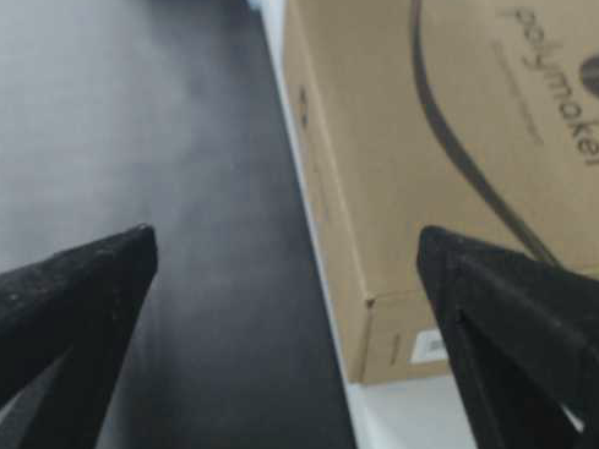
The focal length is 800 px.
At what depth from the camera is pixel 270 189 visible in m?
0.526

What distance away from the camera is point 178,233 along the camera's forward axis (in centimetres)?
50.4

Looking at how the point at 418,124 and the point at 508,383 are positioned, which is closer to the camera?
the point at 508,383

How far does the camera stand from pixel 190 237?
0.502 m

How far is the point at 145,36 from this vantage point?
61.1 cm

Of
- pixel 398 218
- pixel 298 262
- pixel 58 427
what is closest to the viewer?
pixel 58 427

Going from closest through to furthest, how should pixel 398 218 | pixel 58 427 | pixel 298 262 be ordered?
pixel 58 427 → pixel 398 218 → pixel 298 262

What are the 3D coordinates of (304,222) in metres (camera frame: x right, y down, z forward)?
(0.003, -0.002, 0.510)

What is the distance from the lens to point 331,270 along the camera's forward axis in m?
0.398

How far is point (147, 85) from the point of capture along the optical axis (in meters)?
0.580

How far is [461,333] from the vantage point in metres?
0.134

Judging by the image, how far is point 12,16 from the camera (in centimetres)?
62.4

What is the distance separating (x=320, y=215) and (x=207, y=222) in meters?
0.117

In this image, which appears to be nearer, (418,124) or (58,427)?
(58,427)

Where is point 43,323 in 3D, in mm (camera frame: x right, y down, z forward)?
(-33, 13, 103)

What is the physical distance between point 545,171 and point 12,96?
389 mm

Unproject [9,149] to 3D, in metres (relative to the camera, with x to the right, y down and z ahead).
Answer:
(-0.200, -0.051, 0.544)

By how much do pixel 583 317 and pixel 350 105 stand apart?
296 millimetres

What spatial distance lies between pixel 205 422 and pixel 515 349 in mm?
347

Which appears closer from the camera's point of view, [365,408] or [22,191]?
[365,408]

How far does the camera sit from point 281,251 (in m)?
0.497

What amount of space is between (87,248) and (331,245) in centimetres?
26.1

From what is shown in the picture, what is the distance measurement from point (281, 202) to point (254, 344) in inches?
4.08
